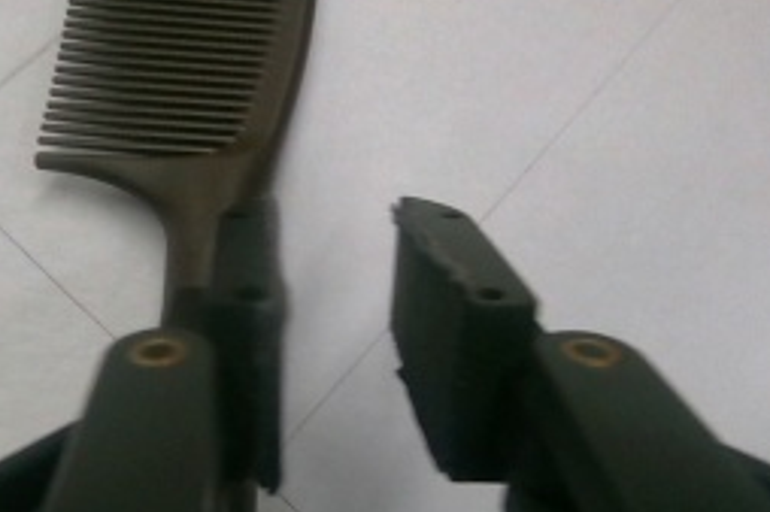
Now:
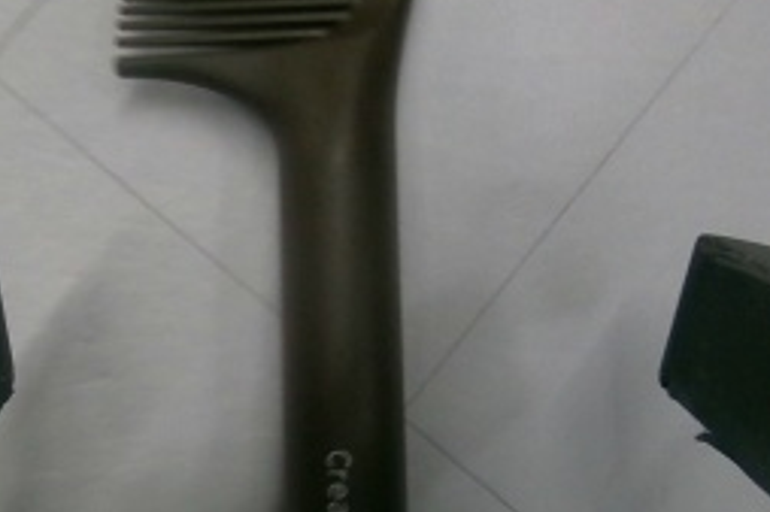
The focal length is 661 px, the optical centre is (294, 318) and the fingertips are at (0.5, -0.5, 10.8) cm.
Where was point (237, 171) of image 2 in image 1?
[132, 255]
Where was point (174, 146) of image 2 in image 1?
[80, 231]
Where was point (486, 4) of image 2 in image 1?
[349, 140]
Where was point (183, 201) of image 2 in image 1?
[82, 277]
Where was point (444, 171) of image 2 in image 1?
[305, 268]
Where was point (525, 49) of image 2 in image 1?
[378, 178]
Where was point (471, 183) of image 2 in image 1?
[328, 280]
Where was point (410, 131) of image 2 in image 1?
[281, 234]
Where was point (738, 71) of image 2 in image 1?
[543, 209]
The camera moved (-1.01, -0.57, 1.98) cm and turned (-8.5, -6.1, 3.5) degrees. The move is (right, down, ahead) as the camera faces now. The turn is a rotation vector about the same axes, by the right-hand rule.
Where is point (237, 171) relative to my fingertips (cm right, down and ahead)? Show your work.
Same point in image 1: (132, 255)
Lens distortion: small
With the camera's turn undone = (132, 255) rotated by (8.5, 6.1, -3.5) degrees = (196, 164)
Parallax in x = 196 - 237 = -41 px
Pixels from centre = 196 - 294 = -98 px
Depth = (focal length · move right - pixels from centre · move ahead) / parallax = (661 · (-1.01) - (-98) · 1.98) / (-41) = (-667.61 - (-194.04)) / (-41) = -473.57 / (-41) = 11.6 cm
Right of the camera = (x - centre x) · depth / focal length = (237 - 294) · 11.6 / 661 = -1.0 cm
Down from the camera = (y - centre y) · depth / focal length = (171 - 318) · 11.6 / 661 = -2.6 cm
Offset = (right, down, depth) - fingertips = (-1.0, -2.6, 11.6) - (0.5, -0.5, 10.8) = (-1.5, -2.1, 0.8) cm
Between the fingers? maybe
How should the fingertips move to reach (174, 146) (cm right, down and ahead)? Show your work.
Same point in image 1: (80, 231)
Lens distortion: small
With the camera's turn undone = (80, 231) rotated by (8.5, 6.1, -3.5) degrees = (143, 144)
Parallax in x = 143 - 174 = -31 px
Pixels from centre = 143 - 294 = -151 px
Depth = (focal length · move right - pixels from centre · move ahead) / parallax = (661 · (-1.01) - (-151) · 1.98) / (-31) = (-667.61 - (-298.98)) / (-31) = -368.63 / (-31) = 11.9 cm
Right of the camera = (x - centre x) · depth / focal length = (174 - 294) · 11.9 / 661 = -2.2 cm
Down from the camera = (y - centre y) · depth / focal length = (146 - 318) · 11.9 / 661 = -3.1 cm
Offset = (right, down, depth) - fingertips = (-2.2, -3.1, 11.9) - (0.5, -0.5, 10.8) = (-2.7, -2.6, 1.1) cm
Between the fingers? no
